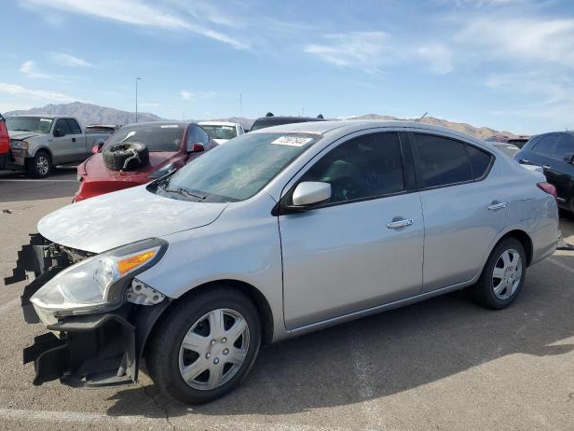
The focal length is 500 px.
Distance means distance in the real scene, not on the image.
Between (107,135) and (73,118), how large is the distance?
1.69m

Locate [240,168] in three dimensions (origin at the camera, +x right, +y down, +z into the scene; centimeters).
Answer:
(-34, -35, 368)

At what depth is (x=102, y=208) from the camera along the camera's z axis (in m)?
3.48

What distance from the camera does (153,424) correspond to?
280 centimetres

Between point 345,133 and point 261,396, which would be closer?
point 261,396

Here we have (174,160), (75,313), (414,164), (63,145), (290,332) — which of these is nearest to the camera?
(75,313)

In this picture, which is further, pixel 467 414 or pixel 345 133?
pixel 345 133

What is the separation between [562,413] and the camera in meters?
3.00

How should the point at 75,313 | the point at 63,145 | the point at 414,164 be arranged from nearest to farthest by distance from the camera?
the point at 75,313, the point at 414,164, the point at 63,145

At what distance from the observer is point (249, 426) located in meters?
2.81

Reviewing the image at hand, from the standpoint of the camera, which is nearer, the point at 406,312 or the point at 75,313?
the point at 75,313

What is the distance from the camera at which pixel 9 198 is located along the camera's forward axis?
10946 millimetres

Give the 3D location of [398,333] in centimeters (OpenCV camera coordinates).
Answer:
(92, 98, 412)

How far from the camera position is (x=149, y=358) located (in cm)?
280

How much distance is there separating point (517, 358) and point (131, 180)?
485 centimetres

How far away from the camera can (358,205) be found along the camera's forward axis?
3.55 metres

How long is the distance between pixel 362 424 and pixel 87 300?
1.70m

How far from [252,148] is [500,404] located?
2.48 m

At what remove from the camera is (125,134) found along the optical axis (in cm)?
826

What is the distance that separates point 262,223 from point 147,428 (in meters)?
1.34

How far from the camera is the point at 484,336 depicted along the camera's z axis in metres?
4.10

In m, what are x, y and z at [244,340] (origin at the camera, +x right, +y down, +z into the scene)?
(-0.27, 0.78, 3.10)

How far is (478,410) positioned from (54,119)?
15835 mm
